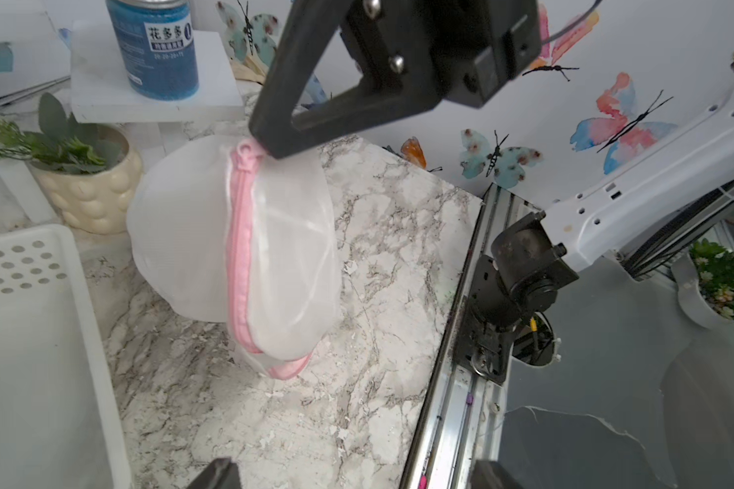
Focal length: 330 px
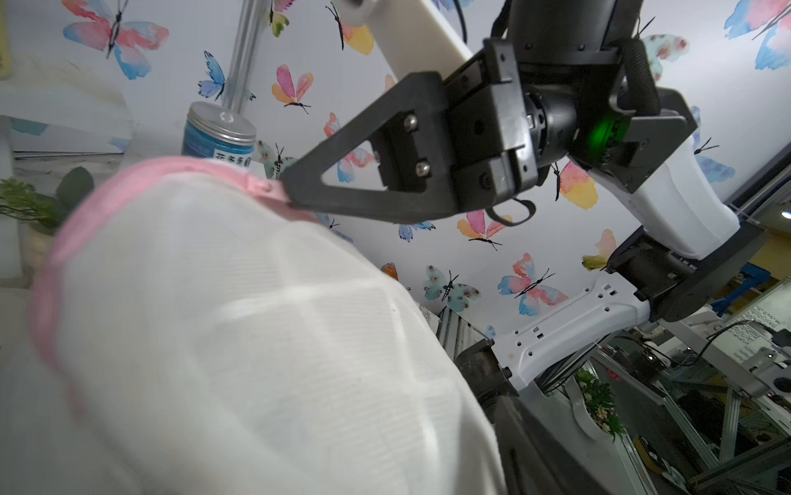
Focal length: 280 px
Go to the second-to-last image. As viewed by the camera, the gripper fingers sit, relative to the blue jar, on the right.
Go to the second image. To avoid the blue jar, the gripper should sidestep right.
